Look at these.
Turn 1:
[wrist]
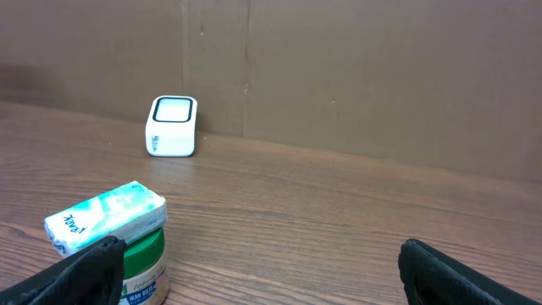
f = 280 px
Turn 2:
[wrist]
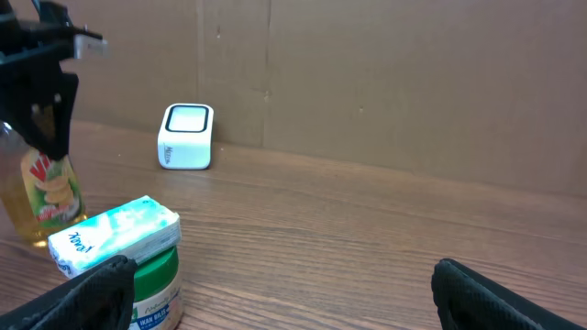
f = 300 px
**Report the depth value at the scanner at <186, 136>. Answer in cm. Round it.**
52

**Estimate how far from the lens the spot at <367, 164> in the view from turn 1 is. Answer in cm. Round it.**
58

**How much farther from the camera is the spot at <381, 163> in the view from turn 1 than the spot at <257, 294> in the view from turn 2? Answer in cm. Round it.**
29

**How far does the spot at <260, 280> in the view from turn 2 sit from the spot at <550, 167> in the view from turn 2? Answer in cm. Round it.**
59

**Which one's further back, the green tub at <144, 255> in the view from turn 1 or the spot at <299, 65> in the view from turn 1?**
spot at <299, 65> in the view from turn 1

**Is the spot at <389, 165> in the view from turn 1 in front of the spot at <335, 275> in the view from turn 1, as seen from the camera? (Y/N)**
N

